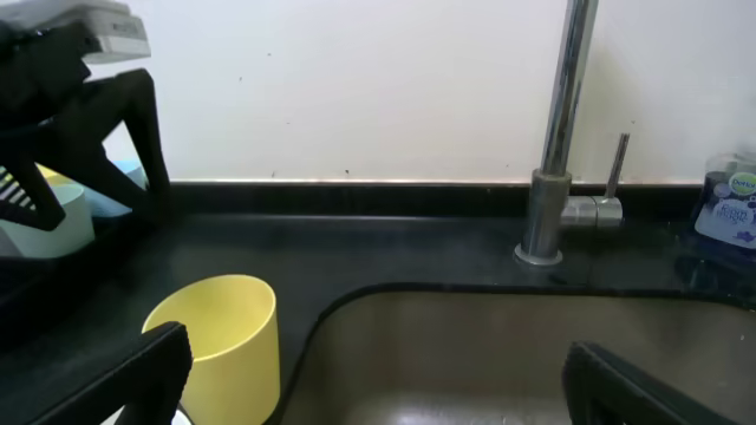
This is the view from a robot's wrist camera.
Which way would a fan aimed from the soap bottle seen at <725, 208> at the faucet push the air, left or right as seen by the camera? left
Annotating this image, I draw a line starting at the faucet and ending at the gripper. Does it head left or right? left
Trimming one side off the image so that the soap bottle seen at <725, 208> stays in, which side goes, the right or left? left
